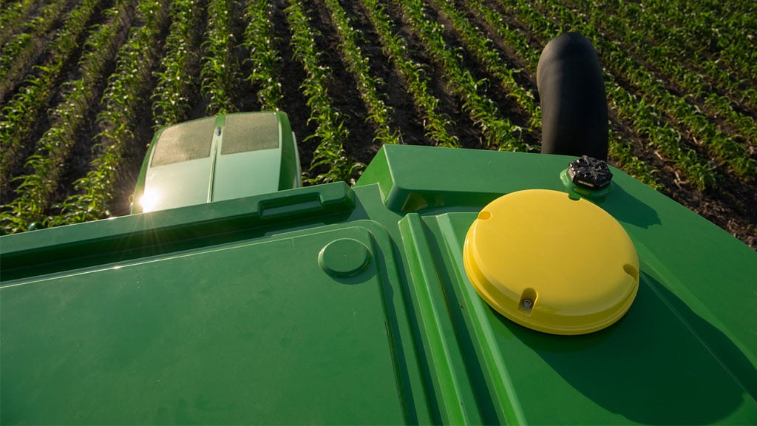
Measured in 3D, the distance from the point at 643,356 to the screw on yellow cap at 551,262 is 17.5 centimetres.
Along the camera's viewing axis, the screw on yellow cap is 67.8 centimetres out.
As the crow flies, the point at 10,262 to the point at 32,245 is 4.4 centimetres.
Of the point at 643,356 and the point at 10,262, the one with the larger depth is the point at 10,262.
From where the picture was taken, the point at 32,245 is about 77.6 centimetres away.
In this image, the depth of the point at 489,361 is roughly 67.7 centimetres.
